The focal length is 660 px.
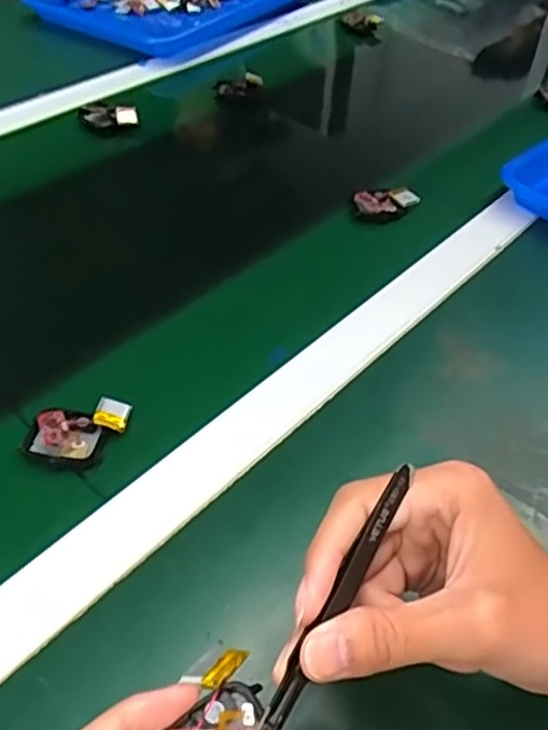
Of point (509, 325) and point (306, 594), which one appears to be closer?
point (306, 594)

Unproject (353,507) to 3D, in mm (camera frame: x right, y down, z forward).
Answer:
(31, 55, 252)

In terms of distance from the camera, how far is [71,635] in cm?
32.0

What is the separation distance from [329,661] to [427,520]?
0.066 meters

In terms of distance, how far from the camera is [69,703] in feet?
0.983

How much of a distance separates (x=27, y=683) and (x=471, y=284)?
1.319ft

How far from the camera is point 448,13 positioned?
49.62 inches

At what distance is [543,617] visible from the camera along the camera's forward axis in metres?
0.236

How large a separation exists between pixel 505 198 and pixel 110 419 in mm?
404

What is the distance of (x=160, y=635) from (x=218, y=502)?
79 millimetres

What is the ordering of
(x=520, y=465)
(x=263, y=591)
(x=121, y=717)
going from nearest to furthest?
(x=121, y=717), (x=263, y=591), (x=520, y=465)

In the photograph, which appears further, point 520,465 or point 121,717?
point 520,465

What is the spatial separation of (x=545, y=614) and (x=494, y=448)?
0.178 m

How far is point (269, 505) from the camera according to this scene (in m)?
0.373

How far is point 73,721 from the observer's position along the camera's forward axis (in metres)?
0.295

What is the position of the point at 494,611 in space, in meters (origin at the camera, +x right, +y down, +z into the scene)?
(0.077, 0.086, 0.228)

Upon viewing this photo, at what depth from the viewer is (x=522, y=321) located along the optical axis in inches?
19.78

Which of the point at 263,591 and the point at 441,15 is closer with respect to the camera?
the point at 263,591

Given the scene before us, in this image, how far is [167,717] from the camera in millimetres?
237

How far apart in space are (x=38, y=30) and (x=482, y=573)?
32.64 inches

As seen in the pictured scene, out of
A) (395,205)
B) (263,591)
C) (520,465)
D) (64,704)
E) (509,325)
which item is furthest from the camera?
(395,205)

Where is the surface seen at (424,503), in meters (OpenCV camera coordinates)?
(0.059, 0.054, 0.256)

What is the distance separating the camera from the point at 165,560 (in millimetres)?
348
